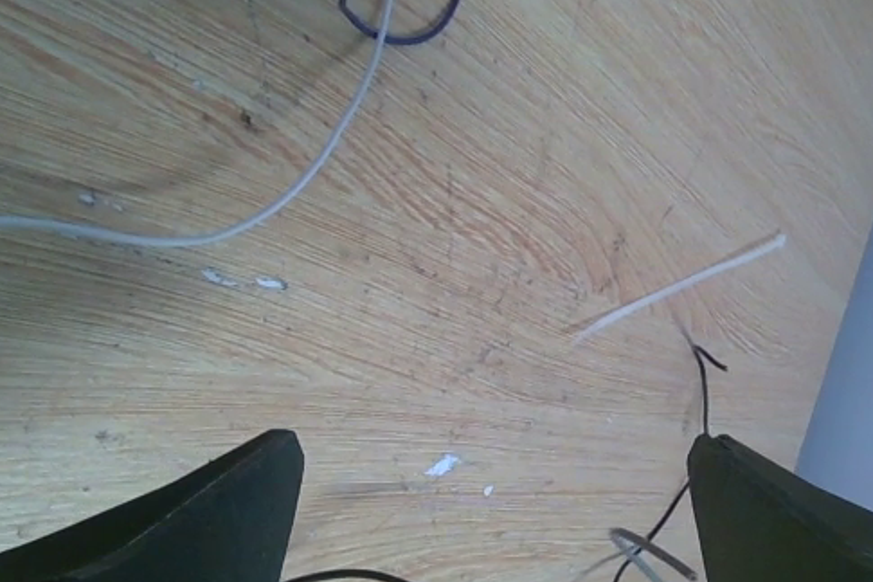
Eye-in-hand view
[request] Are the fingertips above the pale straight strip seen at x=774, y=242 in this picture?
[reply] No
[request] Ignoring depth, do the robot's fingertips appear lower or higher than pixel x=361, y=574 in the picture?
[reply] Higher
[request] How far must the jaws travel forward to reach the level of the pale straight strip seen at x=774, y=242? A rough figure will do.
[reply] 28 centimeters
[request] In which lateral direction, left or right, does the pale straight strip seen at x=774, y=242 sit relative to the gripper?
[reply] Right
